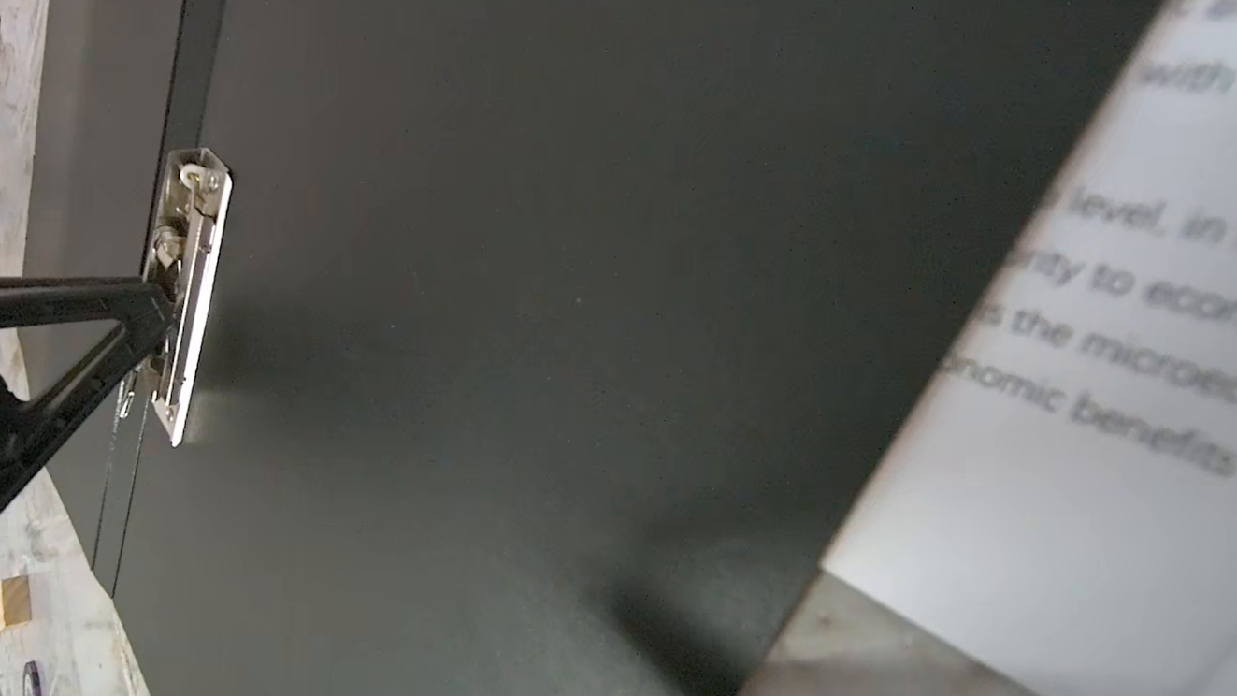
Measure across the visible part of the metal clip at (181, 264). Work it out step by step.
Actual size ~ 9.8 cm
Endpoints: (154, 412), (203, 148)
Size in the image = sqrt((203 - 154)**2 + (412 - 148)**2) = 269 px
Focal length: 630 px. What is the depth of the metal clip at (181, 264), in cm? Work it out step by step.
Distance = focal length * actual size / size in the image = 630 * 9.8 / 269 = 23.0 cm
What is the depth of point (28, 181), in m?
0.412
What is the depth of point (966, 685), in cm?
7.4
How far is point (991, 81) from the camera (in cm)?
7.2
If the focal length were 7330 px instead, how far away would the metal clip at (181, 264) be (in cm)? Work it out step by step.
Distance = focal length * actual size / size in the image = 7330 * 9.8 / 269 = 267.0 cm
